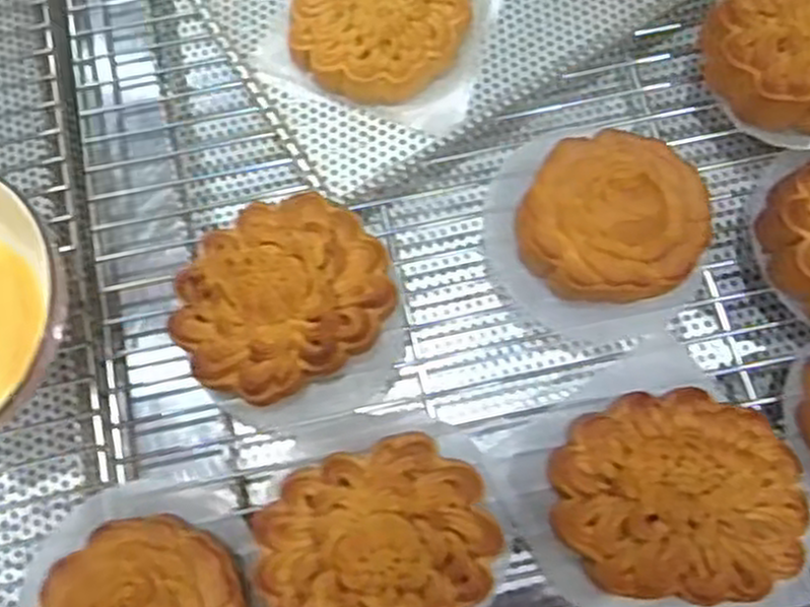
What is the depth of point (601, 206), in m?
0.32
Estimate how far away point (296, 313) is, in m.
0.31
